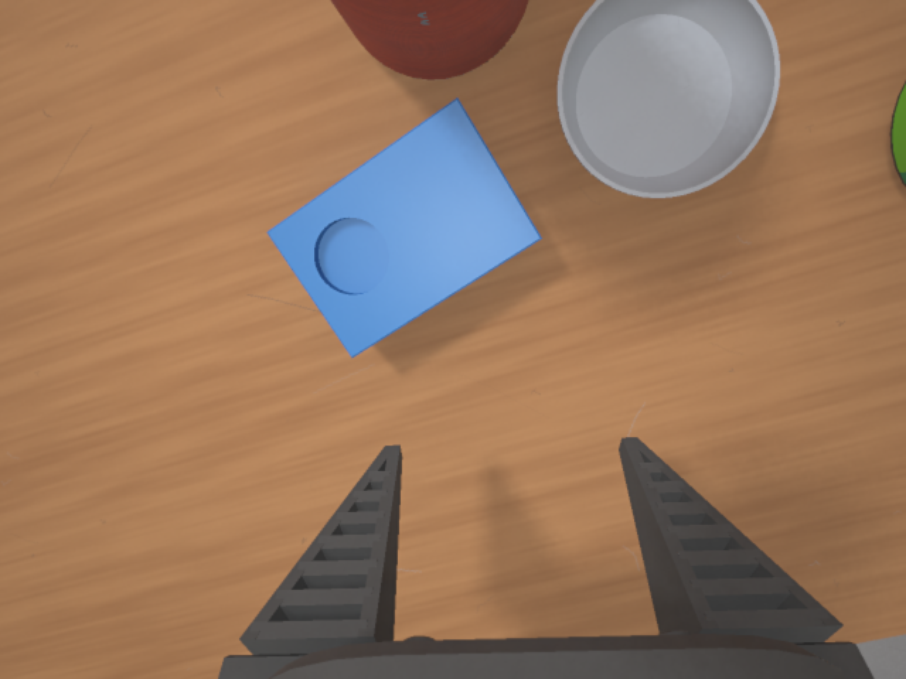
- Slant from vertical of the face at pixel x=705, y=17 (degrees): 40 deg
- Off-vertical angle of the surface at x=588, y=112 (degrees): 90 deg
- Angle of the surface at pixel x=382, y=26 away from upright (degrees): 0 deg
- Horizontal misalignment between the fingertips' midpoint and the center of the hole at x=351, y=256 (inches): 2.4 in
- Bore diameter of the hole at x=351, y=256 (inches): 0.8 in
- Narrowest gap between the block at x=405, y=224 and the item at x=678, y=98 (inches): 0.7 in
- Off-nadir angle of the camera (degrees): 12 deg
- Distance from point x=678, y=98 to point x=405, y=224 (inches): 3.2 in
